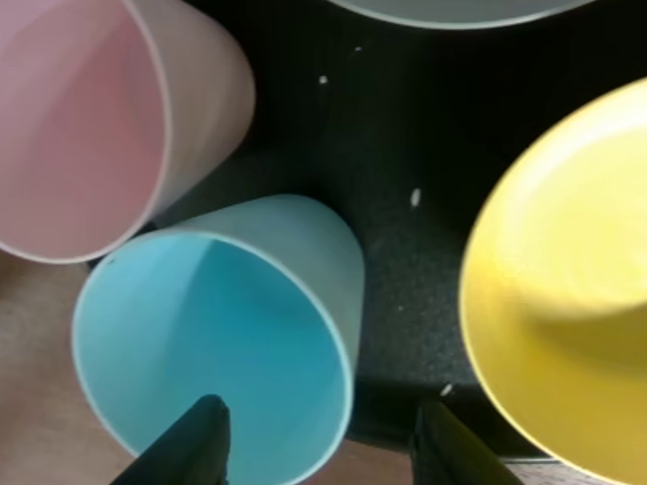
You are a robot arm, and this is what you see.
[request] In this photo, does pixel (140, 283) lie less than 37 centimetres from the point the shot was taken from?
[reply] yes
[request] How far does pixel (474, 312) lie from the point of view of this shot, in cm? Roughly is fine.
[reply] approx. 15 centimetres
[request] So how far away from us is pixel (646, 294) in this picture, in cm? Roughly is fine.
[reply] approx. 18 centimetres
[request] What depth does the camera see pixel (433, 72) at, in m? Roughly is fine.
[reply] approx. 0.18 metres
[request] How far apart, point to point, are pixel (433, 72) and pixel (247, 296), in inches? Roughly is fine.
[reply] approx. 4 inches
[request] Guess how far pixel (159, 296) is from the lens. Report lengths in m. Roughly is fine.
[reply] approx. 0.16 metres
